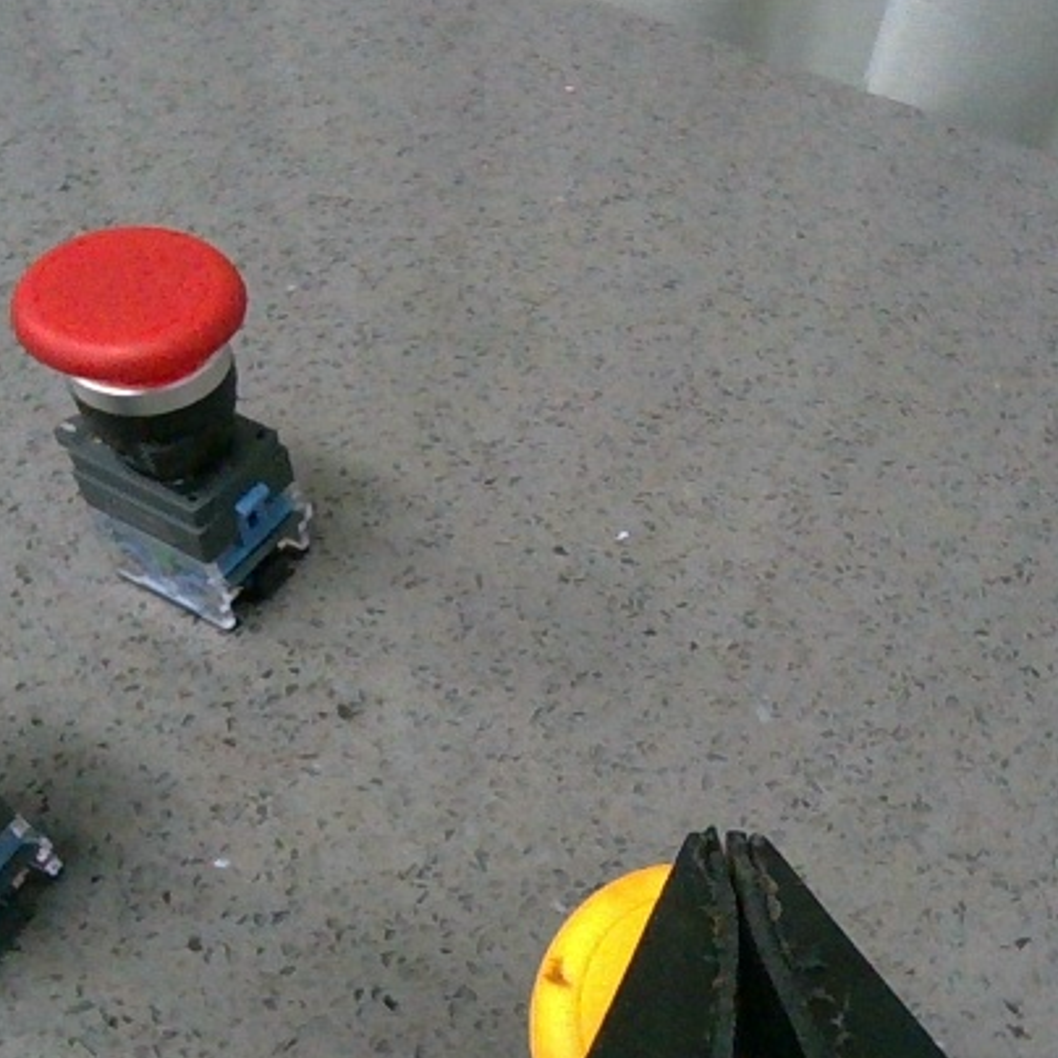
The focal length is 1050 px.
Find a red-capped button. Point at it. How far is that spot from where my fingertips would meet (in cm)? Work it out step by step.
Where the fingertips would meet: pixel (685, 864), depth ≈ 10.0 cm
Red-capped button: pixel (127, 305), depth ≈ 17.7 cm
Forward = object depth − fingertip depth = 17.7 − 10.0 = 7.7 cm
Right of the fingertips ≈ -8.9 cm
Down from the fingertips ≈ -7.8 cm
Straight-line distance = √(forward² + right² + down²) = √(7.7² + (-8.9)² + (-7.8)²) = 14.1 cm
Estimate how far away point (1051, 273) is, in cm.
35.3
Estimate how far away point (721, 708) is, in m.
0.236
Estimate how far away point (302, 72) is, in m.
0.379
